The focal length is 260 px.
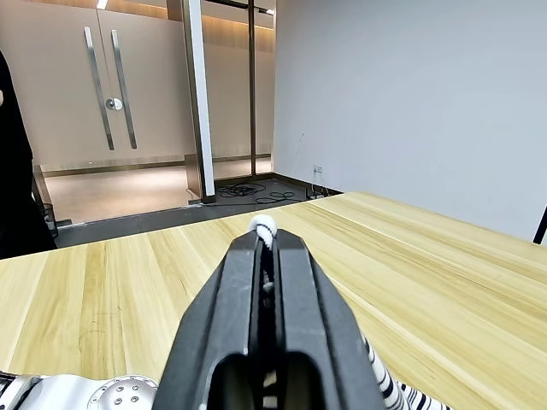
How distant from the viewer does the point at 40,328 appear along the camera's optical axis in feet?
1.321

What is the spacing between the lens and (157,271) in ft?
1.822

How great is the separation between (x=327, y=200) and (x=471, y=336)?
2.192 feet

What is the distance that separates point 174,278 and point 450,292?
21.33 inches

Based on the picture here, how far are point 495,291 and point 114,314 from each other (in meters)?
0.700

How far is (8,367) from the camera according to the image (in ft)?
1.098

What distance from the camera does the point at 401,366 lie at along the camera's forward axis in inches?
13.75

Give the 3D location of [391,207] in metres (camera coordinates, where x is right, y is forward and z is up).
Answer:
(0.432, 0.942, 0.049)

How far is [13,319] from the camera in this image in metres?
0.416

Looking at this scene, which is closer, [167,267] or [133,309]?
[133,309]

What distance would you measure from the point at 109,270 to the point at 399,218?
0.821m

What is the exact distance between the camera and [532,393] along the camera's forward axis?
0.310 m

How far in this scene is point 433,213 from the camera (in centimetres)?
89.5

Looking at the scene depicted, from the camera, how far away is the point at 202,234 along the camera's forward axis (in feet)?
2.360

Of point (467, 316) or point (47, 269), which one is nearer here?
point (467, 316)

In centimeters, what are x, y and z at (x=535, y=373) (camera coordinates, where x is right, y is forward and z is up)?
(35.2, 33.5, -20.5)

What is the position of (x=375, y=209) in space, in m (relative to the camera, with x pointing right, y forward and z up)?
(0.364, 0.910, 0.038)

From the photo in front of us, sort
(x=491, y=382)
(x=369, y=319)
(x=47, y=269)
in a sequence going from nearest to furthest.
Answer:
(x=491, y=382) < (x=369, y=319) < (x=47, y=269)

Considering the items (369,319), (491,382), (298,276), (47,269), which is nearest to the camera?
(298,276)

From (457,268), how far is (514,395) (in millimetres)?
305

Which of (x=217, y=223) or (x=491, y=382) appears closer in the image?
(x=491, y=382)

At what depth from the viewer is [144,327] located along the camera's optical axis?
411 millimetres

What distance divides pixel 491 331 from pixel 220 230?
2.017ft
